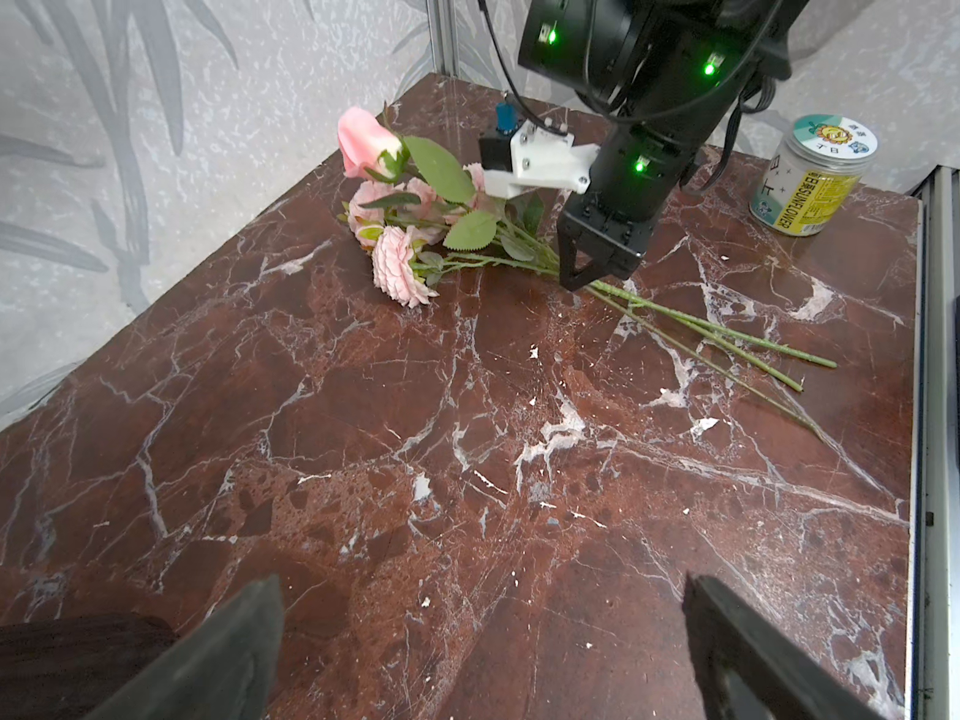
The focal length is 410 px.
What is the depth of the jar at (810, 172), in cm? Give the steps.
Real size ≈ 8.4 cm
Opposite edges: (776, 150), (847, 196)
Size in pixels = √((847 - 776)² + (196 - 150)²) = 85 px
Distance = focal length · real size / size in pixels = 410 · 8.4 / 85 = 40.5 cm
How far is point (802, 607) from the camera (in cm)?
28.3
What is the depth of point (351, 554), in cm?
31.2
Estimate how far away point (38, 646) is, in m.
0.210
